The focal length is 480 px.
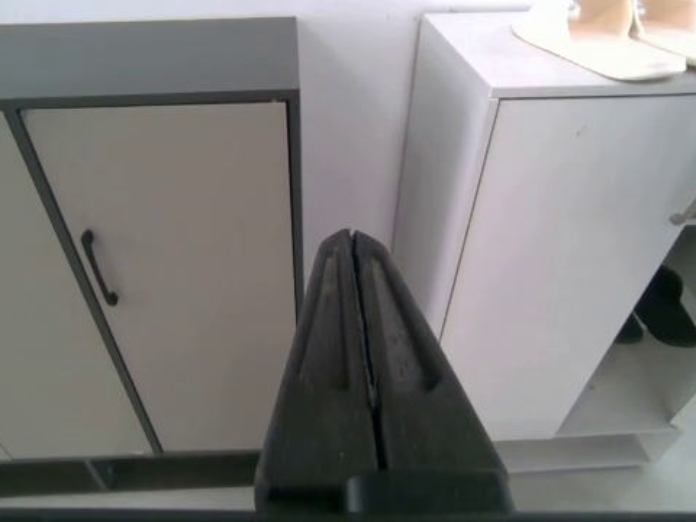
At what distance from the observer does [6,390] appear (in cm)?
59.8

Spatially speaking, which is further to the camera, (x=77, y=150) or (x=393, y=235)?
(x=393, y=235)

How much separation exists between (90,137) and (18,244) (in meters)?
0.156

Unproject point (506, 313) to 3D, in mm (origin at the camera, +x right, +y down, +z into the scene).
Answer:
(196, 66, 604)

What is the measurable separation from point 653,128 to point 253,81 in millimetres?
369

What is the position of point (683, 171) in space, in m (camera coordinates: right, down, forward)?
(0.323, -0.086, 0.480)

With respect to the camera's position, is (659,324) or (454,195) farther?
(659,324)

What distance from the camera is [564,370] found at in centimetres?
69.2

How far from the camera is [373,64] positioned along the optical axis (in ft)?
2.084

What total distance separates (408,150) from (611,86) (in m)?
0.303

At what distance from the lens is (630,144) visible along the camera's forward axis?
0.453 metres

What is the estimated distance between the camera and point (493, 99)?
43.6cm

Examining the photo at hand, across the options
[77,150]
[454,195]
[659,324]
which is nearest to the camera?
[77,150]

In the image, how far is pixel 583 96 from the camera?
0.431 m

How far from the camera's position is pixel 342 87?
65.0cm

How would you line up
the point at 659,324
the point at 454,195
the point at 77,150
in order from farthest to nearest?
the point at 659,324
the point at 454,195
the point at 77,150

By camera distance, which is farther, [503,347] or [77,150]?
[503,347]

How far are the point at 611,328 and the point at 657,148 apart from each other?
0.890 feet

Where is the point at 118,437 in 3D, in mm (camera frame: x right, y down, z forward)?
(-347, 267, 688)

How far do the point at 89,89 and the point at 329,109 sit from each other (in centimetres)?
33.3

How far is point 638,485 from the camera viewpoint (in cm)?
89.9

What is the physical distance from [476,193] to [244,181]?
0.233 meters

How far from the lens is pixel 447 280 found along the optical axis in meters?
0.575
